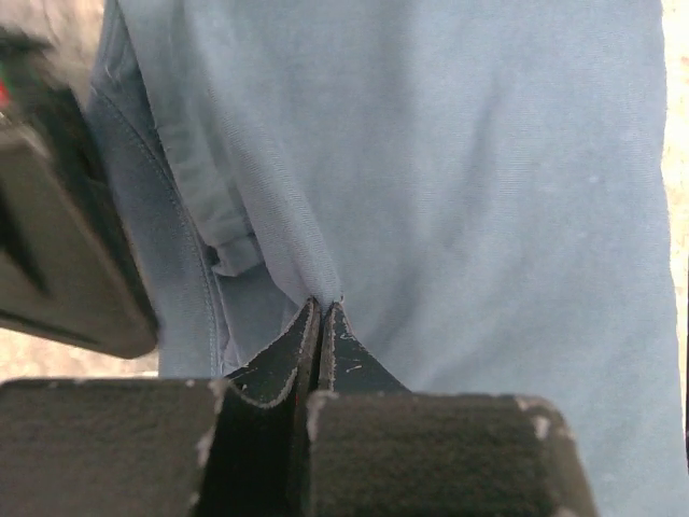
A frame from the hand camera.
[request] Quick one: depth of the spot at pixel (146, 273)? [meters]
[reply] Somewhere near 0.171 m.
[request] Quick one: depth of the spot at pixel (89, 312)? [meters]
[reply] Somewhere near 0.121 m.
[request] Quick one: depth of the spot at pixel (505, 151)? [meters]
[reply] Somewhere near 0.168 m.
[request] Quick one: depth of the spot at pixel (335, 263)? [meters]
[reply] Somewhere near 0.162 m.
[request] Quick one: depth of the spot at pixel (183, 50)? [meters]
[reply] Somewhere near 0.149 m.
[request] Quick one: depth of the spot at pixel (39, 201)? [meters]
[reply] Somewhere near 0.100 m.
